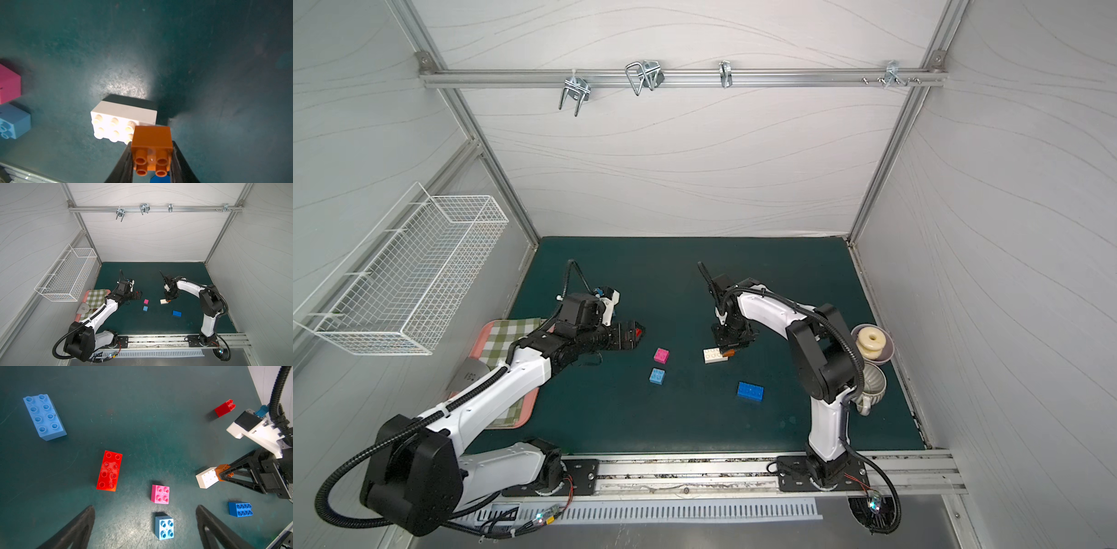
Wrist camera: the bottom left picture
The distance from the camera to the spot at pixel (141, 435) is 9.1 inches.
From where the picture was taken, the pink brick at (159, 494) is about 7.9 inches away.
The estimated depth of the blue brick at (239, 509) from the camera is 10.9 inches.
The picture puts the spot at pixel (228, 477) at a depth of 9.5 inches.
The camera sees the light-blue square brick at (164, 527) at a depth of 7.5 inches.
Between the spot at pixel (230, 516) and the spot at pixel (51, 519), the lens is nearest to the spot at pixel (51, 519).
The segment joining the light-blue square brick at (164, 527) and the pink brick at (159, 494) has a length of 2.2 inches.
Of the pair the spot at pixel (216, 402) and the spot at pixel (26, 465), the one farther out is the spot at pixel (216, 402).
